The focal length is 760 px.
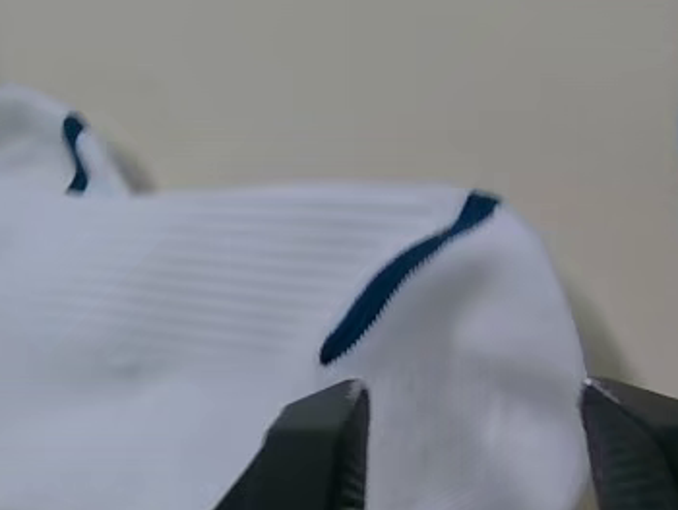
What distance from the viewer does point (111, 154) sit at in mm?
225

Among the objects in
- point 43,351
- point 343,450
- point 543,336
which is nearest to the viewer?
point 343,450

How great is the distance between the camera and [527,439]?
11.5cm

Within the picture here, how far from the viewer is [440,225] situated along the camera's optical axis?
0.137 meters

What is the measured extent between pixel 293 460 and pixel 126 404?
10.4 cm

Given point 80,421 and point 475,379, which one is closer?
point 475,379

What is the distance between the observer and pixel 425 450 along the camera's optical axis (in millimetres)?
122

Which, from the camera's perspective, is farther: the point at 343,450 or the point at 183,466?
the point at 183,466

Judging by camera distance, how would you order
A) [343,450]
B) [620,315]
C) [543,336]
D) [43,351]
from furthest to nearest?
[43,351] → [620,315] → [543,336] → [343,450]

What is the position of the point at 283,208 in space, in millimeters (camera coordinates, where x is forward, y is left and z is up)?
(161, 11, 9)

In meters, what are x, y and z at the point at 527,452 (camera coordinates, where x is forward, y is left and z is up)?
(0.115, -0.030, -0.031)

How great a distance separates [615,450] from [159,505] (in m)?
0.099

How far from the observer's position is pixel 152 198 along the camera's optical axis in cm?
18.6

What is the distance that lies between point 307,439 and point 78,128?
6.67 inches

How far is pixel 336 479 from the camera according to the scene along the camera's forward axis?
7.0 cm

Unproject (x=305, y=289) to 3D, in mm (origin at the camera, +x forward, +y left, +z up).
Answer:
(154, 7, -7)

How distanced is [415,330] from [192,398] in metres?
0.059

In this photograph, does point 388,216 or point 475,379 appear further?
point 388,216

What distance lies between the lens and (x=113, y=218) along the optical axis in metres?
0.188

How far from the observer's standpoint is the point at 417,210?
0.142 meters

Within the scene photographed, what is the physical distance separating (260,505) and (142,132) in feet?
0.580

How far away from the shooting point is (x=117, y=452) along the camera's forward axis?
0.161 meters
